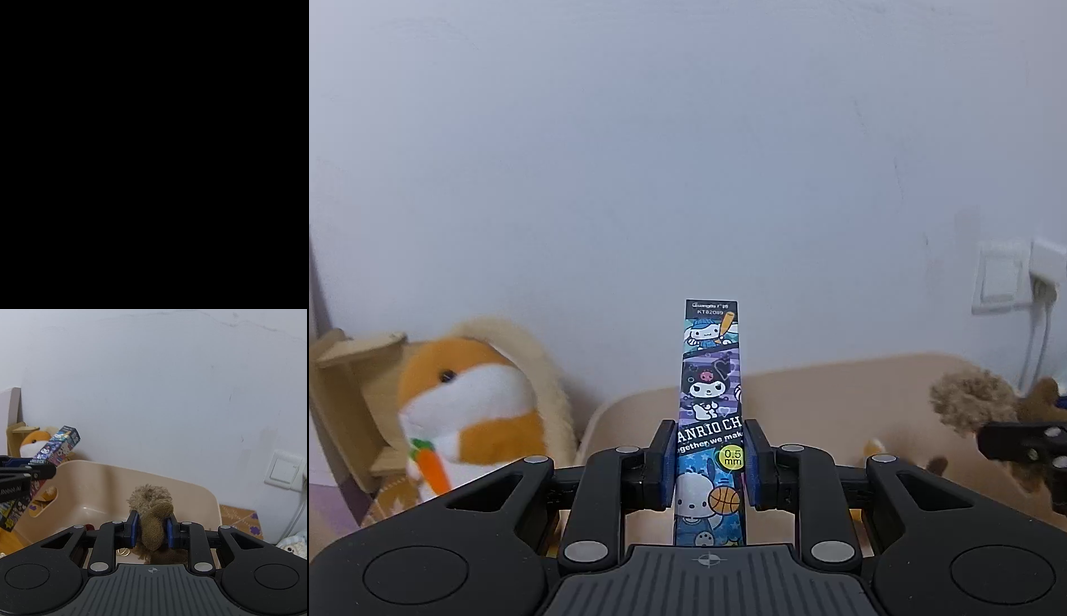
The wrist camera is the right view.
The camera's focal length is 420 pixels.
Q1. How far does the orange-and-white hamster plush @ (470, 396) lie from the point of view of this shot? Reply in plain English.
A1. Relative to the camera, the orange-and-white hamster plush @ (470, 396) sits at a depth of 0.254 m.

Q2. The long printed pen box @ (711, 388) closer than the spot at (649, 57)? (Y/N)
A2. Y

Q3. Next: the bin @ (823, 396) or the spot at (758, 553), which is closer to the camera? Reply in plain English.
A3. Of the bin @ (823, 396) and the spot at (758, 553), nearest the camera position is the spot at (758, 553).

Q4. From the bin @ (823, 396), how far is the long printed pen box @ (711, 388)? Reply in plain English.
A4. distance from the bin @ (823, 396) to the long printed pen box @ (711, 388) is roughly 0.191 m

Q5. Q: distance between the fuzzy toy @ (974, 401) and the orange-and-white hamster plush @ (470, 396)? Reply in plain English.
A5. The distance of the fuzzy toy @ (974, 401) from the orange-and-white hamster plush @ (470, 396) is about 0.302 m.

